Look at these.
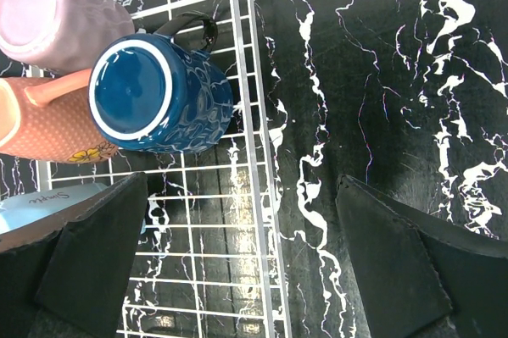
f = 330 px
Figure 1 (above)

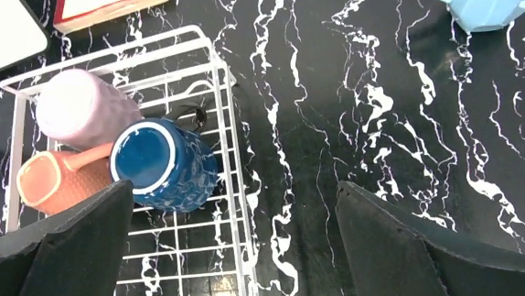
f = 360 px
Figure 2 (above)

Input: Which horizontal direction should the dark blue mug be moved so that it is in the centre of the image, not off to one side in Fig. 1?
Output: Right
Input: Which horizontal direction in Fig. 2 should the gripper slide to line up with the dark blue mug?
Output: Left
